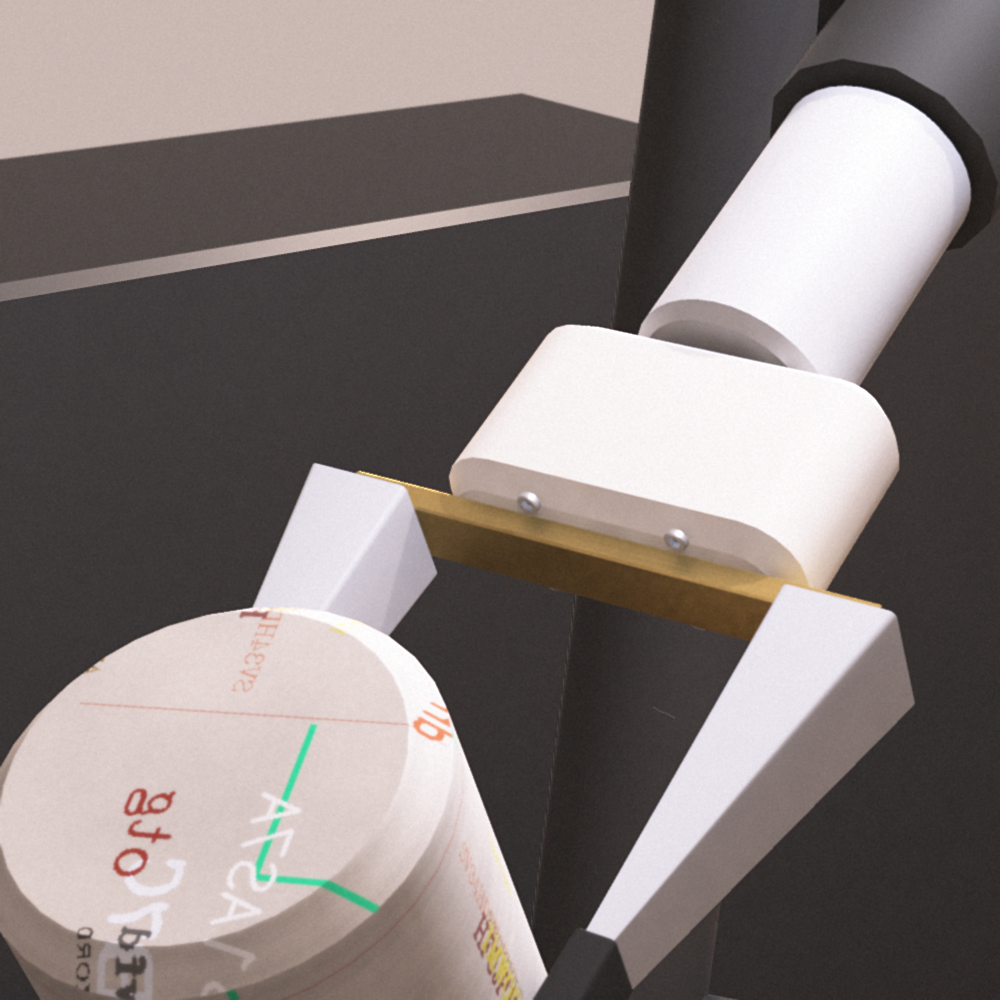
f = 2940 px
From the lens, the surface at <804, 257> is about 24.0 inches away.
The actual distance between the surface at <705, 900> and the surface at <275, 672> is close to 3.7 inches.
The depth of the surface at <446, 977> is 19.0 inches.
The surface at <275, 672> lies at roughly 19.5 inches from the camera.
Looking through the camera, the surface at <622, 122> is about 272.4 inches away.
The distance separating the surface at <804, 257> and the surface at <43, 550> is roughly 21.7 inches.
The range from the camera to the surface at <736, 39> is 33.2 inches.
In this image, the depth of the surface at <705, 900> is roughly 21.0 inches.
